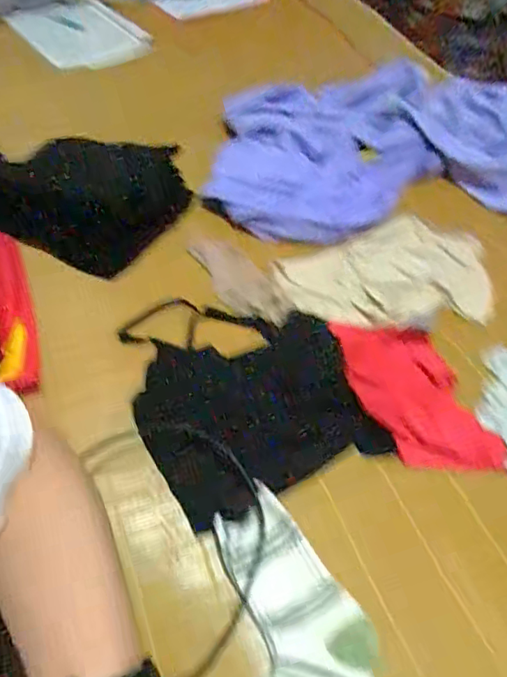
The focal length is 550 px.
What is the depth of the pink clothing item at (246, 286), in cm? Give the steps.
Endpoints: (190, 242), (282, 322)
Actual size: about 16.1 cm
Size in pixels = sqrt((282 - 190)^2 + (322 - 242)^2) = 122 px
Distance = focal length * actual size / size in pixels = 550 * 16.1 / 122 = 72.6 cm
